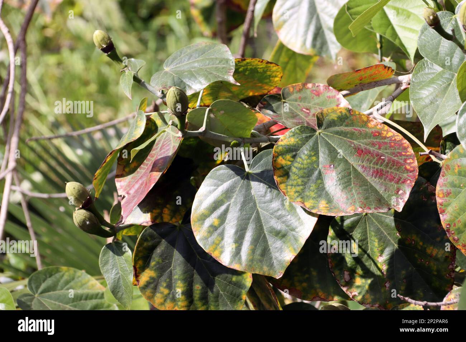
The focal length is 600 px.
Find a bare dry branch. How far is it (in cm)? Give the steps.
Location: (428, 302)
Endpoints: (399, 298), (459, 301)
Span in the image = √((459 - 399)² + (301 - 298)²) = 60 px
Physical span ≈ 4.6 cm
Depth = focal length · physical span / span in the image = 600 · 4.6 / 60 = 46.0 cm
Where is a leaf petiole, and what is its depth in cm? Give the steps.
Location: (405, 132)
Endpoints: (374, 112), (441, 161)
Span in the image = √((441 - 374)² + (161 - 112)²) = 83 px
Physical span ≈ 6.8 cm
Depth = focal length · physical span / span in the image = 600 · 6.8 / 83 = 49.2 cm
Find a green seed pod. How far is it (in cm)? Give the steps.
Location: (89, 223)
Endpoints: (73, 213), (110, 237)
Span in the image = √((110 - 73)² + (237 - 213)²) = 44 px
Physical span ≈ 3.5 cm
Depth = focal length · physical span / span in the image = 600 · 3.5 / 44 = 47.7 cm
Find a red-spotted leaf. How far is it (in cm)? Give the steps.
Location: (344, 165)
Endpoints: (273, 160), (417, 170)
Span in the image = √((417 - 273)² + (170 - 160)²) = 144 px
Physical span ≈ 11.1 cm
Depth = focal length · physical span / span in the image = 600 · 11.1 / 144 = 46.2 cm
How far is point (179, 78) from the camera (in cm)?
49.8
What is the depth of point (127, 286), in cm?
50.1
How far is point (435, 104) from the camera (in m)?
0.478
